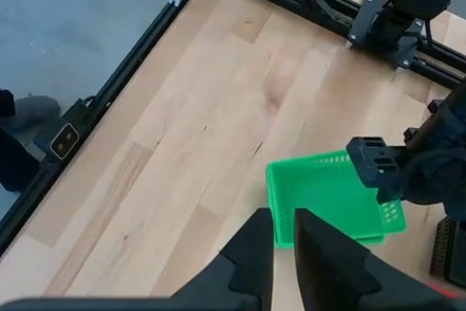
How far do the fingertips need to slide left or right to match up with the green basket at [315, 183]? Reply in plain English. The lateral move that lines the hand up with the green basket at [315, 183] is 9.1cm right.
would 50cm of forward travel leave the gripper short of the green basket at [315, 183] Nope
